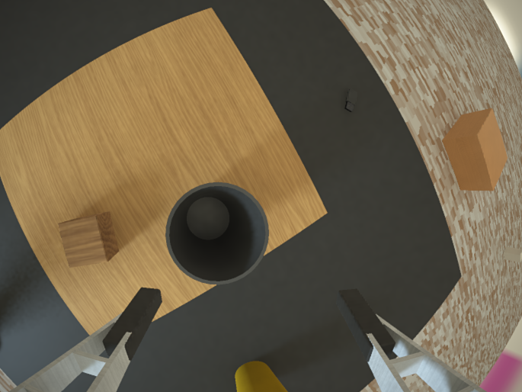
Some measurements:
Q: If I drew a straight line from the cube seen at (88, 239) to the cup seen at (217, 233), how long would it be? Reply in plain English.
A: Straight line: 151 millimetres.
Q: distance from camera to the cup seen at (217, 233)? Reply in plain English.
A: Around 308 millimetres.
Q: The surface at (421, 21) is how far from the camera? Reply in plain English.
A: It's 1415 millimetres away.
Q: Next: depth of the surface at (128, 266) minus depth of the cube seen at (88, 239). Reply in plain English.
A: 57 millimetres behind.
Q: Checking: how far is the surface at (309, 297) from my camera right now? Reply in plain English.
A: It's roughly 350 millimetres from the lens.
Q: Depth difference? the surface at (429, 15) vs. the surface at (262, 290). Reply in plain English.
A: Close to 1126 millimetres.
